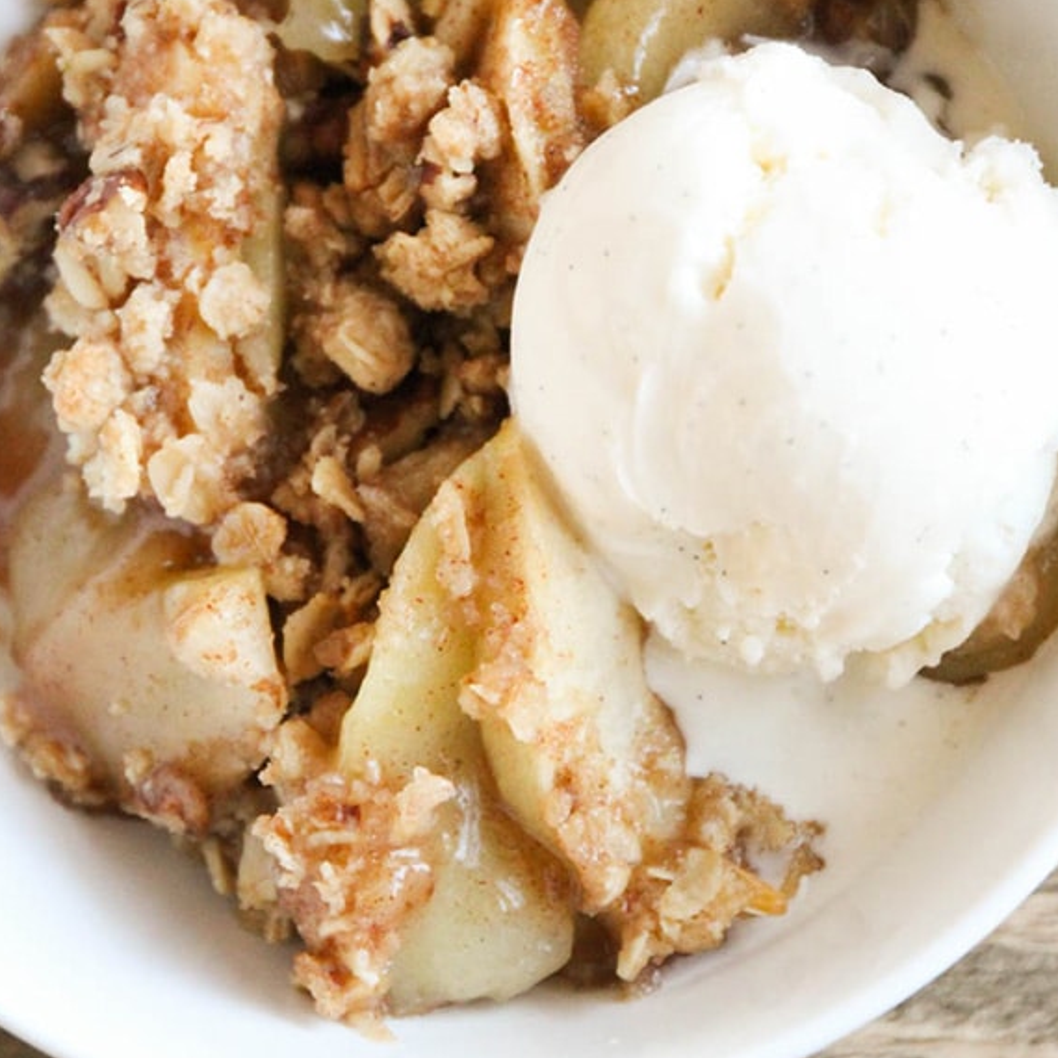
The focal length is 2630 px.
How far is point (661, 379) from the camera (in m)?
0.232
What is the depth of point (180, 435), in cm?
24.7
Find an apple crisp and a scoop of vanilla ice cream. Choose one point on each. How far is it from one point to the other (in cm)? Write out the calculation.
Apple crisp: at (353, 412), depth ≈ 25.6 cm
Scoop of vanilla ice cream: at (802, 361), depth ≈ 22.8 cm
Gap across the image ≈ 4.1 cm
Depth gap = 25.6 - 22.8 = 2.8 cm
Total distance = √(gap across the image² + depth gap²) = √(4.1² + 2.8²) = 5.0 cm
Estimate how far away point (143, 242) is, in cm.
24.4
